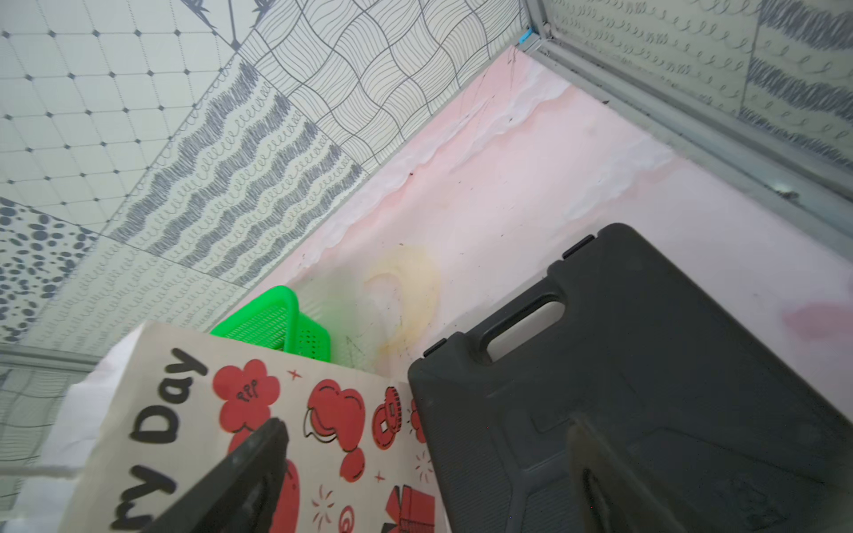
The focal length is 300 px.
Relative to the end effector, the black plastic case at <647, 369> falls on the right.
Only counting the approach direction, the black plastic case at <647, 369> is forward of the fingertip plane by 8 centimetres.
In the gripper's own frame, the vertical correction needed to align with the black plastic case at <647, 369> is 5 centimetres down.
